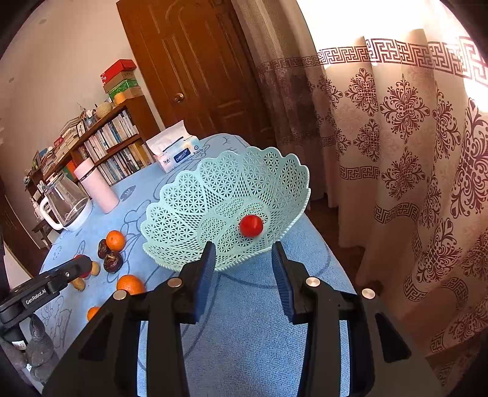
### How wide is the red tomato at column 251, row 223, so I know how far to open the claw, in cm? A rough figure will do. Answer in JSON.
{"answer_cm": 3}

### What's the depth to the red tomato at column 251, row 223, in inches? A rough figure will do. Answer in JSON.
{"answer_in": 8}

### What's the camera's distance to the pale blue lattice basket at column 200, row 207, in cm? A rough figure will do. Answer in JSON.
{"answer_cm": 29}

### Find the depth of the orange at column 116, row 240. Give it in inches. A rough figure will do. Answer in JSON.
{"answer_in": 11}

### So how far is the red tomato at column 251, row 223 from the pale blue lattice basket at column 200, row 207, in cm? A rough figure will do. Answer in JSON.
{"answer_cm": 11}

